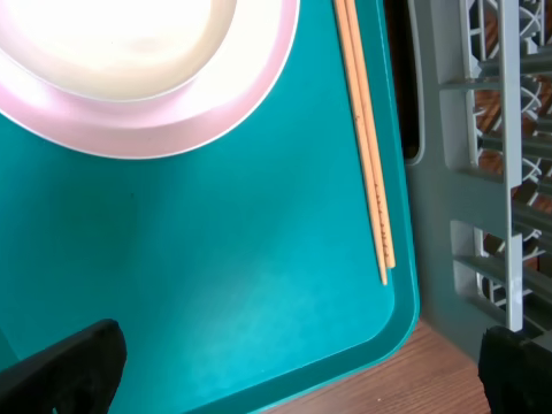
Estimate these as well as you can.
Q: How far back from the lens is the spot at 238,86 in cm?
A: 23.0 cm
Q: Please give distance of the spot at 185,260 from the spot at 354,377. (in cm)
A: 19.0 cm
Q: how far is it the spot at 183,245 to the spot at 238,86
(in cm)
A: 11.2 cm
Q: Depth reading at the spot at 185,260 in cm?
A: 26.4 cm
